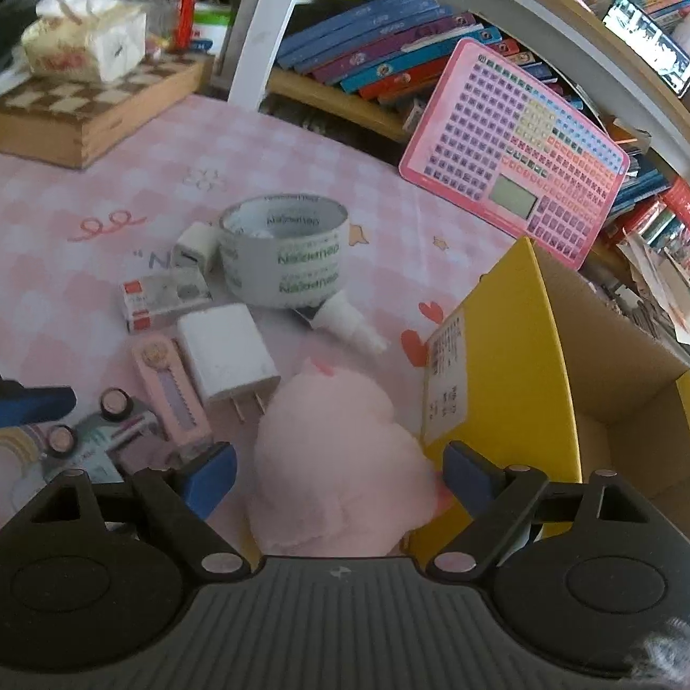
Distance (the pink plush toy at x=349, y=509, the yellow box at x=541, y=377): 0.102m
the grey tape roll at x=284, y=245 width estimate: 0.073m
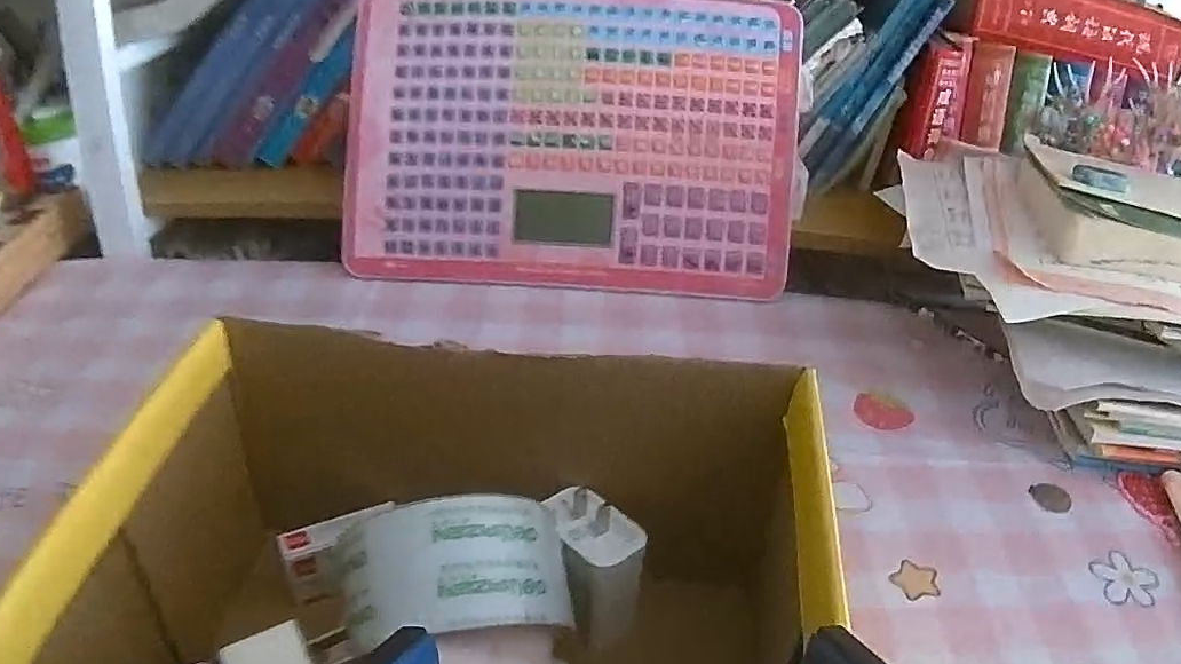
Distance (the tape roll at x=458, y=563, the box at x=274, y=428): 0.132m
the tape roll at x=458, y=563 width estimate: 0.045m
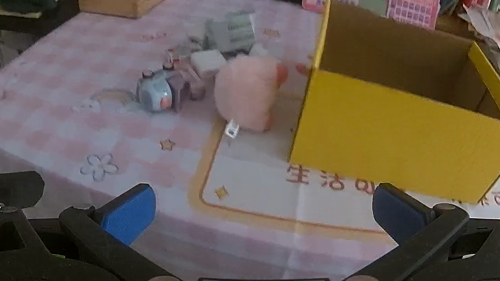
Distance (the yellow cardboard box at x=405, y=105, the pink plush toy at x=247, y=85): 0.164m
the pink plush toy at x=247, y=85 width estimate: 0.069m
